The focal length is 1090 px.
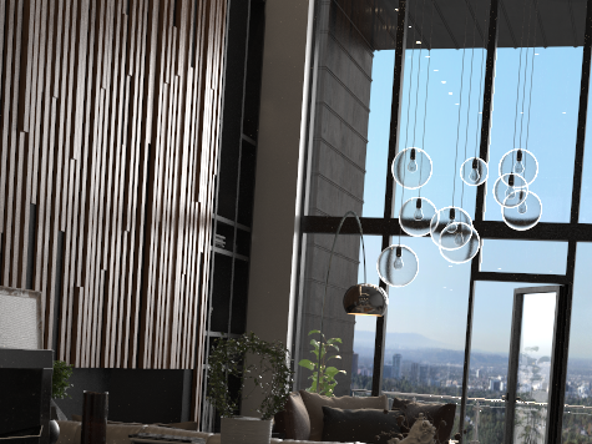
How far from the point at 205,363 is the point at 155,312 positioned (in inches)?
60.1

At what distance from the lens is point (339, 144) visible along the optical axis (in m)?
10.8

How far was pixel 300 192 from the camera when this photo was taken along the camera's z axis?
1068cm

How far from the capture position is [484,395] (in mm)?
27290

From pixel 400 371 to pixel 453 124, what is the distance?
2351 mm

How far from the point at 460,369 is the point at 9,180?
5248mm

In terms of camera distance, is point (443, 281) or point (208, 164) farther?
point (443, 281)

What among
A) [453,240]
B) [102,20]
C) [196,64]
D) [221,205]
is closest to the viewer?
[453,240]

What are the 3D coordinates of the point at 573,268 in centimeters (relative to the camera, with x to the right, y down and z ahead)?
(250, 42, 987)

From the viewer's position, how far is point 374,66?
10.8m

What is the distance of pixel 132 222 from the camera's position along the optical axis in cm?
773

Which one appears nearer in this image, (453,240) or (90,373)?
(453,240)

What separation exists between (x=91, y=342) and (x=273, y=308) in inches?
137

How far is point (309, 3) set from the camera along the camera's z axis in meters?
10.8

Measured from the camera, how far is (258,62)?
35.4 feet

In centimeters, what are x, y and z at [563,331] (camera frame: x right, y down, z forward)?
(244, 99, 991)

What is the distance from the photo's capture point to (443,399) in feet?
33.3

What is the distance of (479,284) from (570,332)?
18.0 meters

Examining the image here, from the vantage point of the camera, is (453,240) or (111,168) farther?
(111,168)

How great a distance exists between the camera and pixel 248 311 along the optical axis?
1054 centimetres

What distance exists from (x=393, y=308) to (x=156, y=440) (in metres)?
6.12

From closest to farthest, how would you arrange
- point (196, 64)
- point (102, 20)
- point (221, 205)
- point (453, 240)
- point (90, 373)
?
point (453, 240) → point (102, 20) → point (90, 373) → point (196, 64) → point (221, 205)

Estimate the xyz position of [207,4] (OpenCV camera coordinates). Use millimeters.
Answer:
(-697, -1681, 9038)
